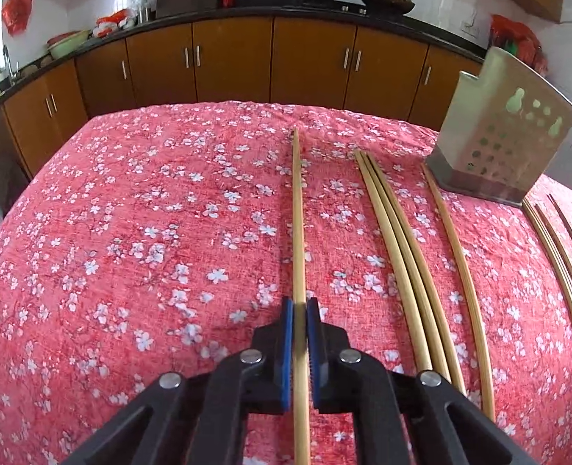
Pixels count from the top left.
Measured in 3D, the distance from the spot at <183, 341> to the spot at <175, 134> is 21.3 centimeters.
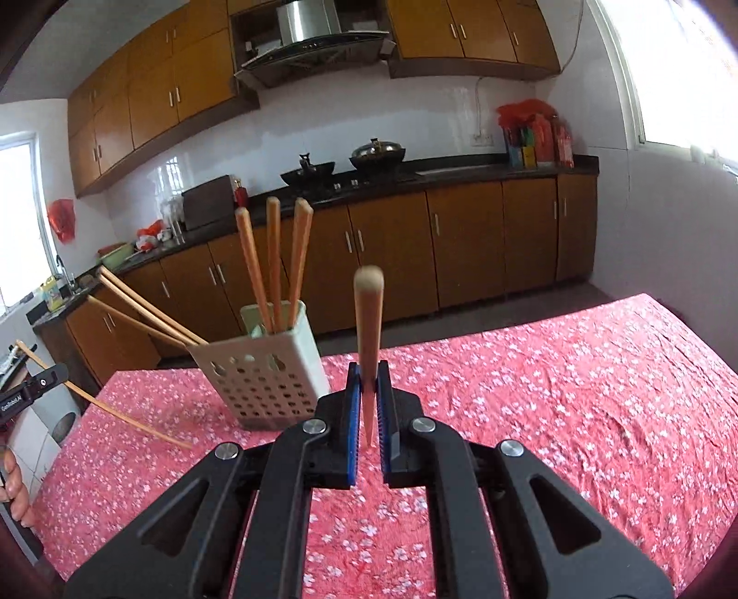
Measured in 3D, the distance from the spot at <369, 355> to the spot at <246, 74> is 172.7 centimeters.
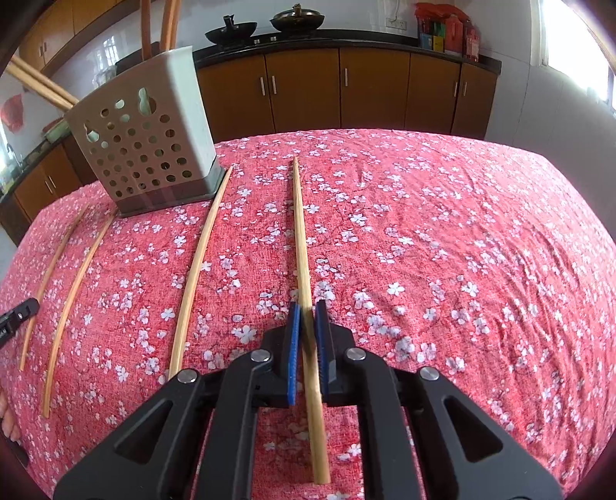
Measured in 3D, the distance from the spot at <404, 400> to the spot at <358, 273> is 9.2 centimeters.
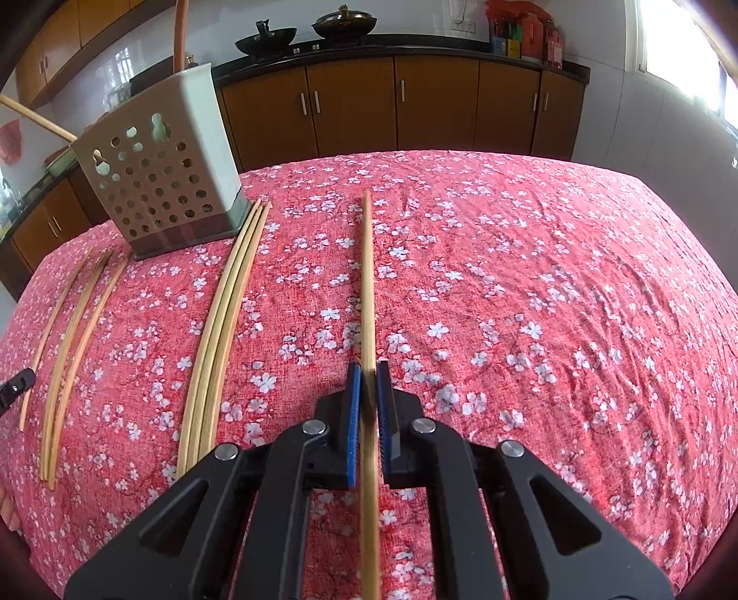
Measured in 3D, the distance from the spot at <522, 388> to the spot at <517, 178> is 24.4 centimeters.
